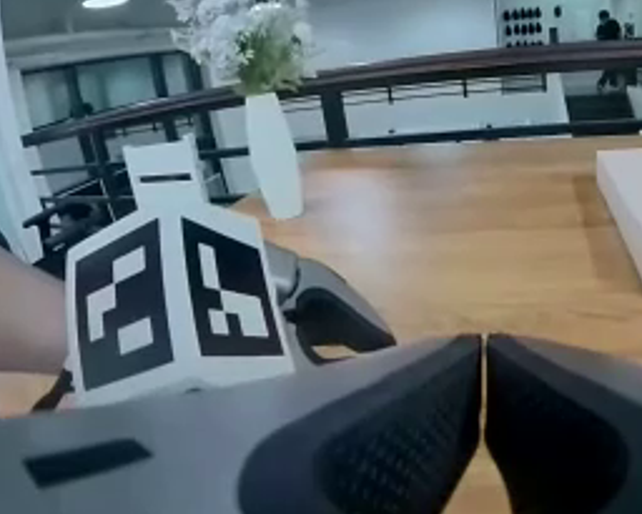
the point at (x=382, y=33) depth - 586.0 centimetres.
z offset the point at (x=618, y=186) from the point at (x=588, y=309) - 6.1 centimetres.
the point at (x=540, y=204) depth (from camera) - 49.7 centimetres.
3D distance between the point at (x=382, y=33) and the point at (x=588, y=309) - 680.8 centimetres.
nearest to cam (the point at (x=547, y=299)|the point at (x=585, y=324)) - The point at (x=585, y=324).
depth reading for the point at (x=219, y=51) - 48.1 centimetres.
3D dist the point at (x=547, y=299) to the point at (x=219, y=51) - 50.1 centimetres.
